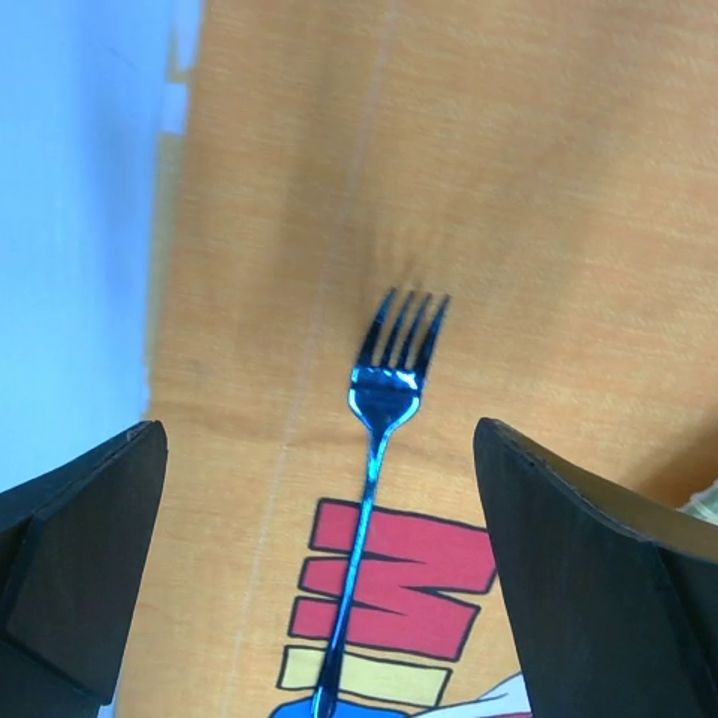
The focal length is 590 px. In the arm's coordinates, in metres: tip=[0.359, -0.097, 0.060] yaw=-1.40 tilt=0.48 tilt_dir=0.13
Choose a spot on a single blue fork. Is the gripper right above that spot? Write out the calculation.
Single blue fork: at (397, 361)
Going straight down, the gripper lands at: (316, 367)
Gap right in the image: about 0.026 m
Gap up in the image: about 0.003 m
Image right, in the arm's axes = (cos(yaw), sin(yaw)) = (cos(-1.40), sin(-1.40)) = (0.170, -0.985)
Image up, in the arm's axes = (-sin(yaw), cos(yaw)) = (0.985, 0.170)
Move = gap right * image right + gap up * image up = 0.026 * (0.170, -0.985) + 0.003 * (0.985, 0.170) = (0.007, -0.025) m
New position = tip + move = (0.359, -0.097) + (0.007, -0.025) = (0.366, -0.122) m
Distance to move = sqrt(0.007^2 + (-0.025)^2) = 0.026 m
Lined up (within 0.02 m)? 0.026 >= 0.02, so no
